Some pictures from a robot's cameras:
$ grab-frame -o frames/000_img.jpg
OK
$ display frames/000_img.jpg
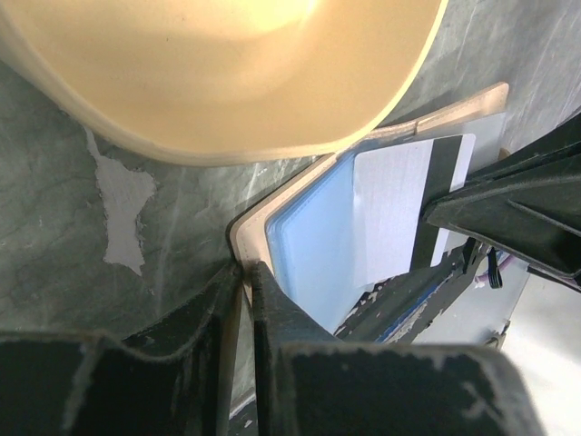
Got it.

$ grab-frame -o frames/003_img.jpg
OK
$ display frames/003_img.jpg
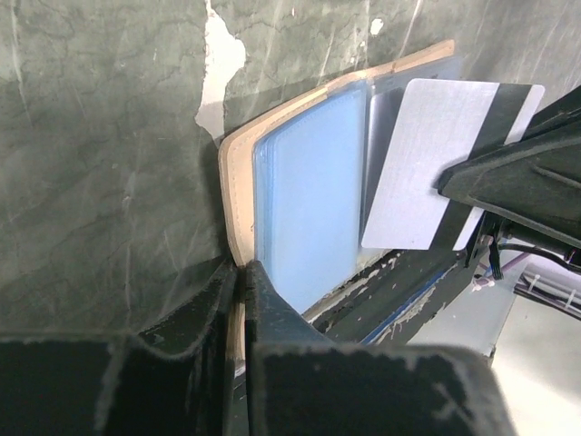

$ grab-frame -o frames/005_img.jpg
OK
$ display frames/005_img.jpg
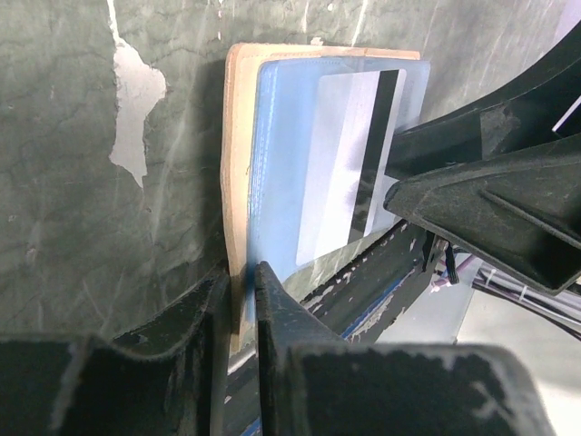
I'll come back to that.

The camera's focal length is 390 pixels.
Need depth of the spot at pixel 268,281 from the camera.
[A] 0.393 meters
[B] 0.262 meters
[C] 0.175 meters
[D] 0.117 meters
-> [D] 0.117 meters
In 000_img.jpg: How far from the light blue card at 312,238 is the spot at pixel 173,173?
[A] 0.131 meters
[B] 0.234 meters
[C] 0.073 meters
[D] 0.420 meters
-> [C] 0.073 meters
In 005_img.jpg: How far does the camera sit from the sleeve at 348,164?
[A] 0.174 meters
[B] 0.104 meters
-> [A] 0.174 meters
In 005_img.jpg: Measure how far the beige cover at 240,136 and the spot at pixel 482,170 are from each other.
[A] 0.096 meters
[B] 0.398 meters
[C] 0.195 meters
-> [A] 0.096 meters
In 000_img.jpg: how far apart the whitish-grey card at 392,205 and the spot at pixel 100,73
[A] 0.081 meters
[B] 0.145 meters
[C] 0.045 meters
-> [B] 0.145 meters
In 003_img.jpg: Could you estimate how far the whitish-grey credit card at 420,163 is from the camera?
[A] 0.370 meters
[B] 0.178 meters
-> [B] 0.178 meters
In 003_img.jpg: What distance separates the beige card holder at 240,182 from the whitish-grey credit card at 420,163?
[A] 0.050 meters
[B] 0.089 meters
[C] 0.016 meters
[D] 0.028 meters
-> [B] 0.089 meters
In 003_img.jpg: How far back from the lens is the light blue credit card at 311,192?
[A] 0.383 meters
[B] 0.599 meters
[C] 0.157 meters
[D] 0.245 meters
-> [C] 0.157 meters
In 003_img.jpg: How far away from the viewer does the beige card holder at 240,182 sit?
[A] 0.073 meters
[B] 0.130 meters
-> [B] 0.130 meters
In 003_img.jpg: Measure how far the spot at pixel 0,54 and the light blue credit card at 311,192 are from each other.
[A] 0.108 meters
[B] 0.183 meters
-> [A] 0.108 meters
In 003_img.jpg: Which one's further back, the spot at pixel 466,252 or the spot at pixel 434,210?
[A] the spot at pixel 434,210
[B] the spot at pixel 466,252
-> [B] the spot at pixel 466,252
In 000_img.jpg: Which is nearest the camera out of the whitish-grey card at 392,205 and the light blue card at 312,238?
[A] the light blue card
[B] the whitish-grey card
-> [A] the light blue card
